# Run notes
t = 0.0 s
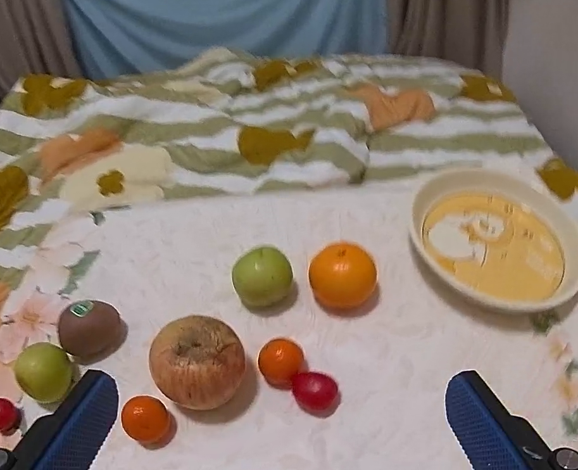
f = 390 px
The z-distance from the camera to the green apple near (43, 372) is 26.6 cm.
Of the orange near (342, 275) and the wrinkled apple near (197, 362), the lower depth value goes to the wrinkled apple.
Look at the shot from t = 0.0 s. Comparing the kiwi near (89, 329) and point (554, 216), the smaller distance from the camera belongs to the kiwi near (89, 329).
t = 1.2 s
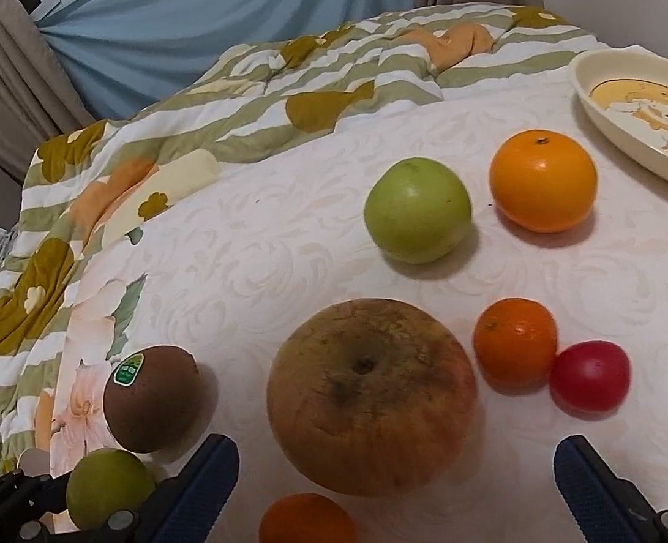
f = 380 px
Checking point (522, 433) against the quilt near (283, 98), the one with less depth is point (522, 433).
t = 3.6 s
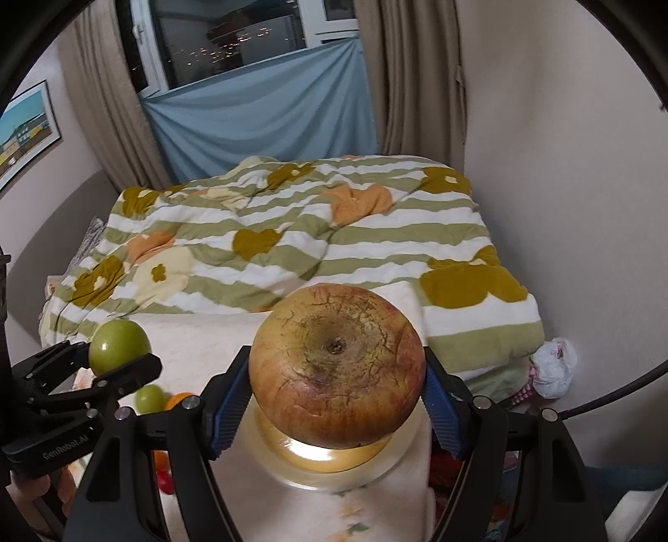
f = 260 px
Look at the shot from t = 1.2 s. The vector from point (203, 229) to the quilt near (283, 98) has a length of 51.0 cm.
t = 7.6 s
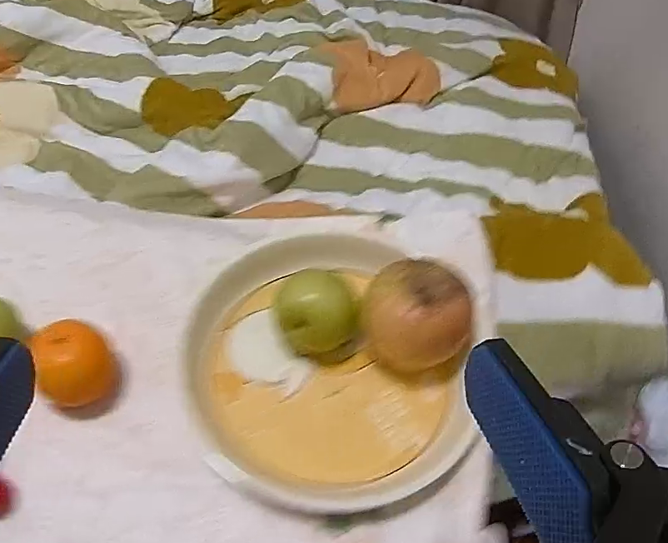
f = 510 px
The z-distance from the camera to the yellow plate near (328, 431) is 31.0 cm.
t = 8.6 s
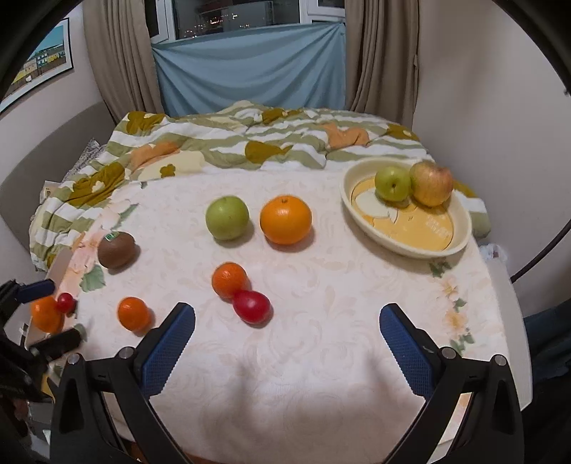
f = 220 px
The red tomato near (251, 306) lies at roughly 18.5 cm from the camera.
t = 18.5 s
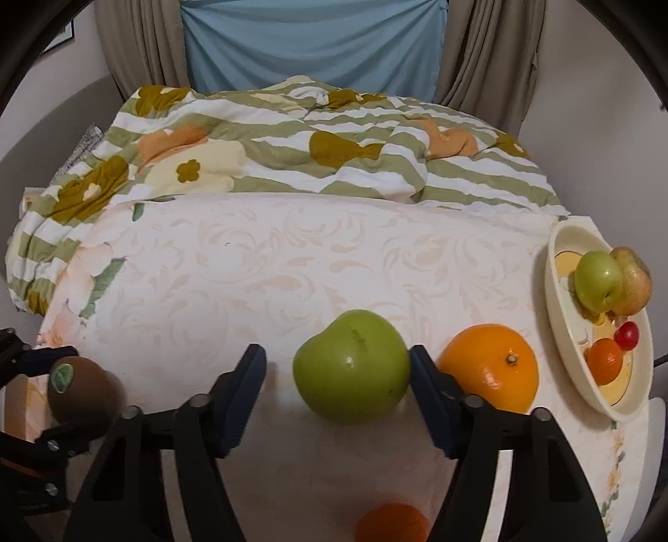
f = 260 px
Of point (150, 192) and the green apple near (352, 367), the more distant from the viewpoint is point (150, 192).
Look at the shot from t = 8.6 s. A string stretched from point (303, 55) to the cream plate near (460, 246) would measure 148.5 cm.
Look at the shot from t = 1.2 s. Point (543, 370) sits 12.5 cm from the camera.
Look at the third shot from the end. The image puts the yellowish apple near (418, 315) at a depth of 29.4 cm.
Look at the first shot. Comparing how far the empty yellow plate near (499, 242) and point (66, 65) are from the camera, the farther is point (66, 65).
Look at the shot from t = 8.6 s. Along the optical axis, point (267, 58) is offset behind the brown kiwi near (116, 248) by 82.6 cm.
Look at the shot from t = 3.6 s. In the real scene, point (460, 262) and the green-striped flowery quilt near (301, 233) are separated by 42.9 cm, point to point.
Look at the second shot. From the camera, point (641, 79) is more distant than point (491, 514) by 11.5 cm.
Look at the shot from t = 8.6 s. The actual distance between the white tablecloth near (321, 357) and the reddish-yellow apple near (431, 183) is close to 25.4 cm.
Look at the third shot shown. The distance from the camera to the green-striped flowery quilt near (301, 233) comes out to 68.6 cm.
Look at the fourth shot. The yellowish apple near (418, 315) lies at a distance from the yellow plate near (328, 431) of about 9.1 cm.
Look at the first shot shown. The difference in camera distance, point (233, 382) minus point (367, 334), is -5.7 cm.
